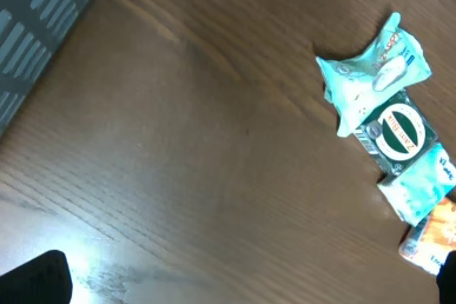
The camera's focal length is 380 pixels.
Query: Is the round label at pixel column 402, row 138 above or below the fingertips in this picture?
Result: above
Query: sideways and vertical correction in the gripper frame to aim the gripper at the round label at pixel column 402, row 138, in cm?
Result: 14.8cm to the right, 9.3cm down
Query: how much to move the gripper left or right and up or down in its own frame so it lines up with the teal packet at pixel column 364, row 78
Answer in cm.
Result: 10.5cm to the right, 3.3cm down
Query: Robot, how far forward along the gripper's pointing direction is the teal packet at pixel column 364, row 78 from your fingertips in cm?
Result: 27.3cm
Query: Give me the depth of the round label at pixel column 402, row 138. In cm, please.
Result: 37.6cm
